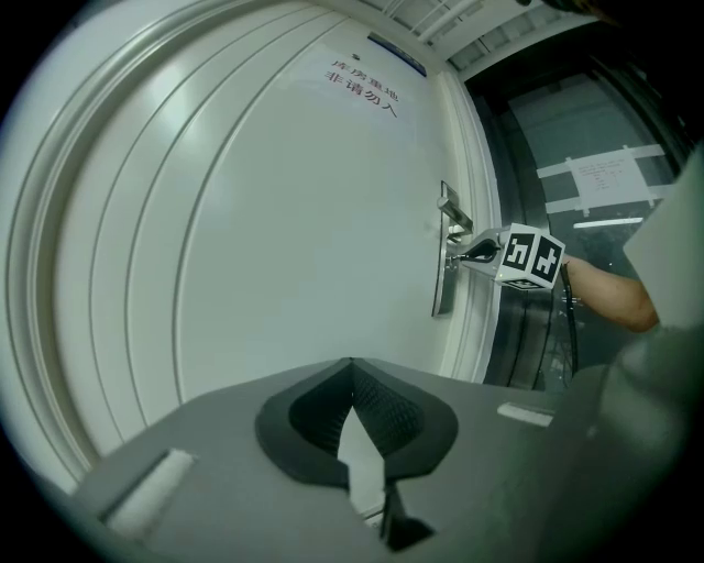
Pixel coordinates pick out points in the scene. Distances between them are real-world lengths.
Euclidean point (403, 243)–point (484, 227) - 11 inches
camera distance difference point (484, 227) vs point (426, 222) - 2 inches
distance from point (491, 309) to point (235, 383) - 23 inches
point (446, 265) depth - 13 inches
